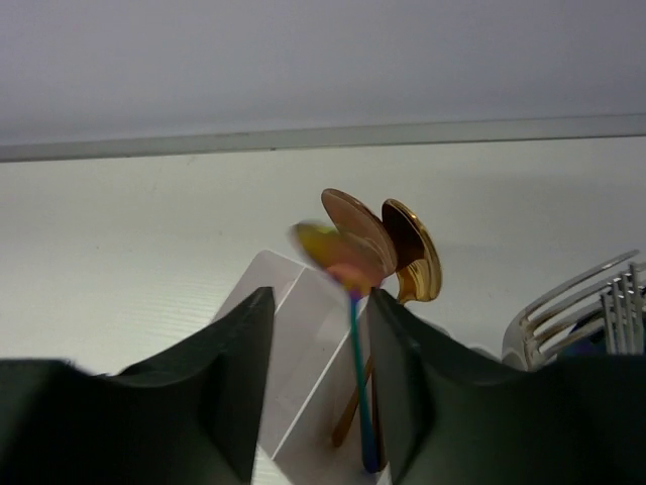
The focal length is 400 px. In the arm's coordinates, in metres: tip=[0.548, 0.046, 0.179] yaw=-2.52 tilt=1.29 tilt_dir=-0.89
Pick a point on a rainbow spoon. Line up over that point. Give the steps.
Rainbow spoon: pixel (333, 252)
Going straight down, the gripper lands at: (346, 330)
Offset right in the picture: about 0.005 m, after correcting for the viewing angle (in raw pixels, the point is left of the landing spot)
Offset up in the picture: about 0.020 m
Picture right, in the arm's axes = (cos(yaw), sin(yaw)) = (cos(-2.52), sin(-2.52)) = (-0.813, -0.582)
Picture up, in the arm's axes = (-sin(yaw), cos(yaw)) = (0.582, -0.813)
Move = offset right * picture right + offset up * picture up = 0.005 * (-0.813, -0.582) + 0.020 * (0.582, -0.813) = (0.008, -0.019) m
Goal = tip + move = (0.548, 0.046) + (0.008, -0.019) = (0.556, 0.027) m
Distance to move = sqrt(0.008^2 + (-0.019)^2) = 0.021 m
Lined up to begin with (within 0.02 m)? 0.021 >= 0.02, so no
